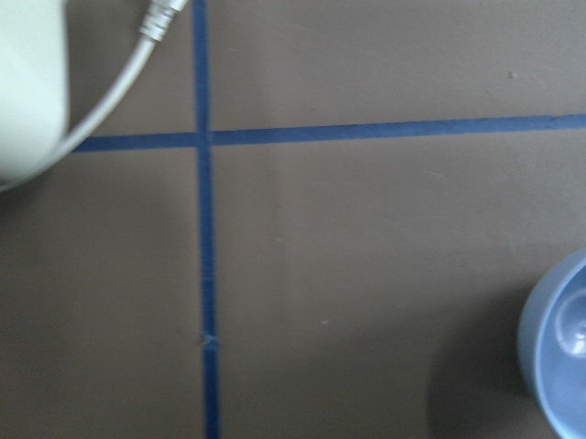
> How far is the spot at pixel (563, 322) from where the picture was taken?
~28.1 cm
> How far does the camera sit from the spot at pixel (370, 252)?
~27.6 cm
> How far is the spot at pixel (78, 351) located from the spot at pixel (346, 161)?
~21.1 cm
> From the camera, how far is the spot at pixel (346, 161)?
~27.5 cm
